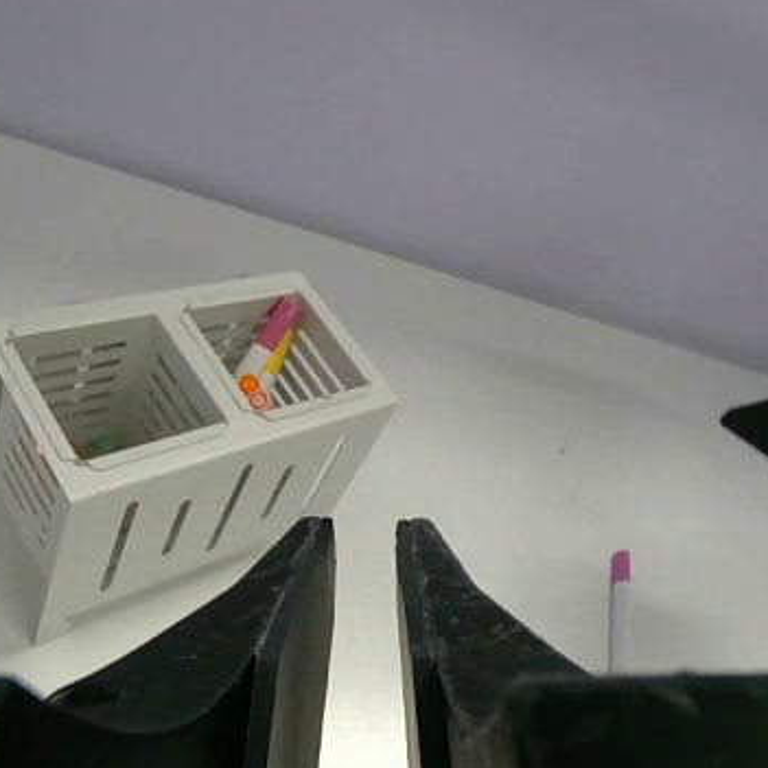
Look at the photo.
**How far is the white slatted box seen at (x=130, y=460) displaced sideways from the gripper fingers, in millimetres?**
That's 109 mm left.

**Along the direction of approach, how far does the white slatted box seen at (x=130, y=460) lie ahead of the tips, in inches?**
About 5.7 in.

